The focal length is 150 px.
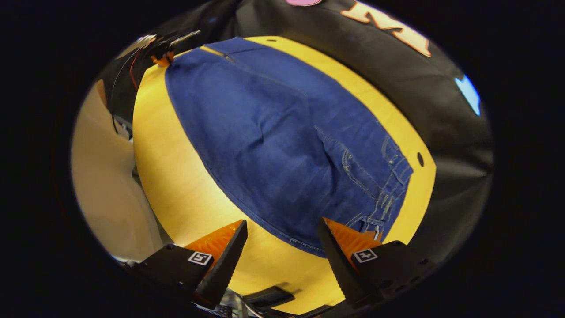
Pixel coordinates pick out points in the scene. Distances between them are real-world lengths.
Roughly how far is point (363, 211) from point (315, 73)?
1.325ft

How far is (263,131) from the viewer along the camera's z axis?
20.6cm

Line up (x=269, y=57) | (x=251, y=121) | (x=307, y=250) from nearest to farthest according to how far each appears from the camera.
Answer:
(x=307, y=250) < (x=251, y=121) < (x=269, y=57)

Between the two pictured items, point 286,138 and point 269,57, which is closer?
point 286,138

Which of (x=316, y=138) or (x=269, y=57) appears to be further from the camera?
(x=269, y=57)

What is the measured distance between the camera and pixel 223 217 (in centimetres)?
16.3

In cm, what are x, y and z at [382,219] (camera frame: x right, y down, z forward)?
(18.0, 11.7, 18.9)

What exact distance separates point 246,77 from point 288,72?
4.48 inches

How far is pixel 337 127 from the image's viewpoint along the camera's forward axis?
242mm

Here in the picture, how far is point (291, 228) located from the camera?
16.9 cm

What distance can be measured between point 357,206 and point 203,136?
27.0cm

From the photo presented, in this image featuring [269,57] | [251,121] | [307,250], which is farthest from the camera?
[269,57]

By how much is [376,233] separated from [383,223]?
26 millimetres

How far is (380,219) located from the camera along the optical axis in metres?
0.19

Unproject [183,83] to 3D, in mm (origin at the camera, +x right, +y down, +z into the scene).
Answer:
(-240, -216, 218)

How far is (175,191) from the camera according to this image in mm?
158

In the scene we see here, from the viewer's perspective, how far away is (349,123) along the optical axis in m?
0.26

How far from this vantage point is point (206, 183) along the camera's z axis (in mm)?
173

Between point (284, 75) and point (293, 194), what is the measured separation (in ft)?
0.99

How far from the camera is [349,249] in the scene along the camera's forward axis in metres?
0.07

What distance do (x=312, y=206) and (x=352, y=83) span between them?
0.46 m

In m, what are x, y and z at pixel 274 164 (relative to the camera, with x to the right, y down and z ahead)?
(-0.013, 0.002, 0.193)

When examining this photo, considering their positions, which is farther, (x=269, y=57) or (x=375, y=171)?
(x=269, y=57)
